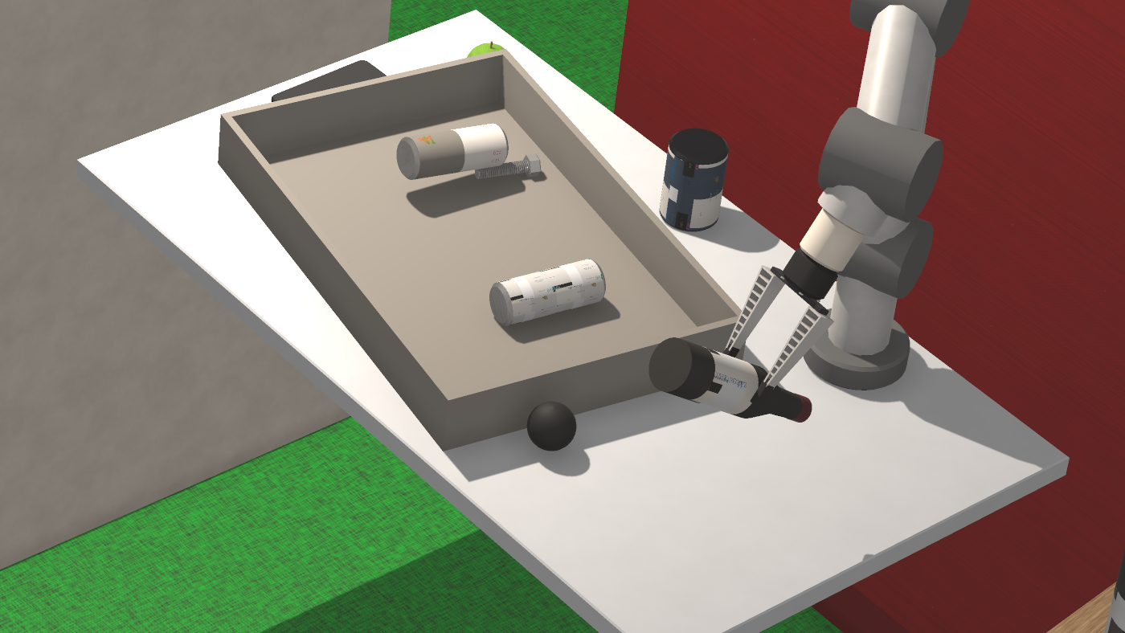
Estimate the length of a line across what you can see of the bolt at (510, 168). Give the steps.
True size ~ 8.3 cm
Opposite edges: (475, 173), (540, 164)
Apparent size = sqrt((540 - 475)**2 + (173 - 164)**2) = 66 px
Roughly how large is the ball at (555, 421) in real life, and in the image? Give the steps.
True size ~ 5.5 cm
Opposite edges: (534, 443), (568, 409)
Apparent size = sqrt((568 - 534)**2 + (443 - 409)**2) = 48 px
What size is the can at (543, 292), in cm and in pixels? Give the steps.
True size ~ 14.1 cm
Opposite edges: (491, 306), (604, 277)
Apparent size = sqrt((604 - 491)**2 + (306 - 277)**2) = 117 px
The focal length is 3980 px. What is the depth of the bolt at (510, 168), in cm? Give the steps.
Distance = focal length * true size / apparent size = 3980 * 8.3 / 66 = 500.5 cm
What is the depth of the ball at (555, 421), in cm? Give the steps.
Distance = focal length * true size / apparent size = 3980 * 5.5 / 48 = 456.0 cm
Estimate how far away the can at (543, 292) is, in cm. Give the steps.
Distance = focal length * true size / apparent size = 3980 * 14.1 / 117 = 479.6 cm
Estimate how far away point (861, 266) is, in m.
4.60
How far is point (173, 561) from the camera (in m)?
5.57
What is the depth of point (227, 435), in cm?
569.5
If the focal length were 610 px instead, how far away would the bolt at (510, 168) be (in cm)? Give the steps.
Distance = focal length * true size / apparent size = 610 * 8.3 / 66 = 76.7 cm
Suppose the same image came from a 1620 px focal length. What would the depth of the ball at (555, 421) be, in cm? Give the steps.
Distance = focal length * true size / apparent size = 1620 * 5.5 / 48 = 185.6 cm
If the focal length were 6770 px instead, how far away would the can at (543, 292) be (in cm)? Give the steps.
Distance = focal length * true size / apparent size = 6770 * 14.1 / 117 = 815.9 cm
